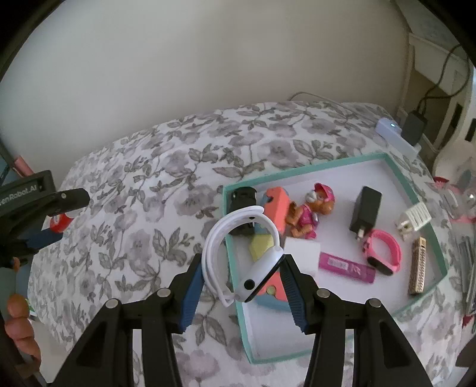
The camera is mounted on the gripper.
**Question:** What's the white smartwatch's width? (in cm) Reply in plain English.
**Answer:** The width across the white smartwatch works out to 5.8 cm.

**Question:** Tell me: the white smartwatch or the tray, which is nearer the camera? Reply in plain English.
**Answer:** Checking the white smartwatch against the tray, the one with less depth is the white smartwatch.

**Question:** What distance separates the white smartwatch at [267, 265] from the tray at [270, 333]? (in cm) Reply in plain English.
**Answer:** distance from the white smartwatch at [267, 265] to the tray at [270, 333] is roughly 14.1 cm

